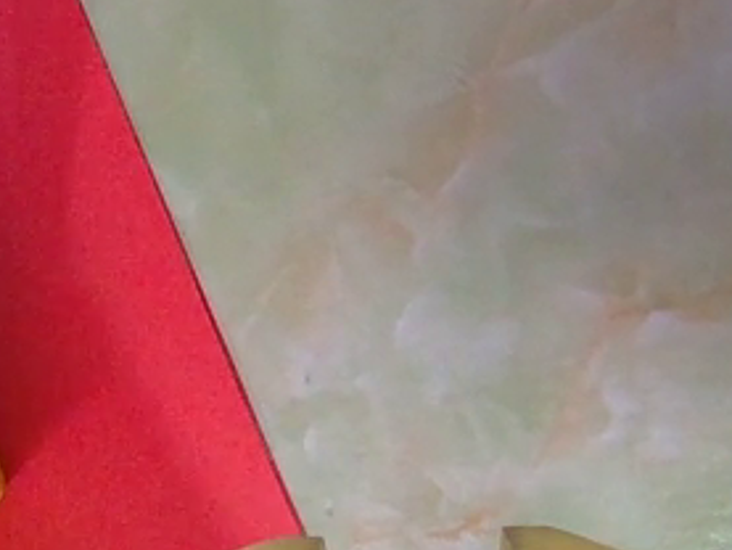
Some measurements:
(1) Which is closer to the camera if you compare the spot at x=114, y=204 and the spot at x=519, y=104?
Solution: the spot at x=519, y=104
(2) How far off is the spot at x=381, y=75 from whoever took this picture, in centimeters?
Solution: 13.1 centimetres
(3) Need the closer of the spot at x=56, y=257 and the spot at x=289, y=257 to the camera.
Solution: the spot at x=289, y=257
